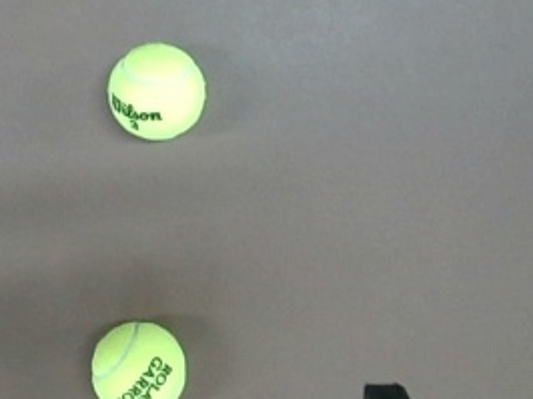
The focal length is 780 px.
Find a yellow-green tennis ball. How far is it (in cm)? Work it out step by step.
Pixel: (139, 363)
Edges: (93, 371), (185, 371)
Apparent span = 185 - 93 = 92 px
True span ≈ 6.4 cm
Distance from the camera = focal length · true span / apparent span = 780 · 6.4 / 92 = 54.3 cm
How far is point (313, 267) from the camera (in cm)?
58.5
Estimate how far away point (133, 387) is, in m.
0.526
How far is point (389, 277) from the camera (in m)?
0.585
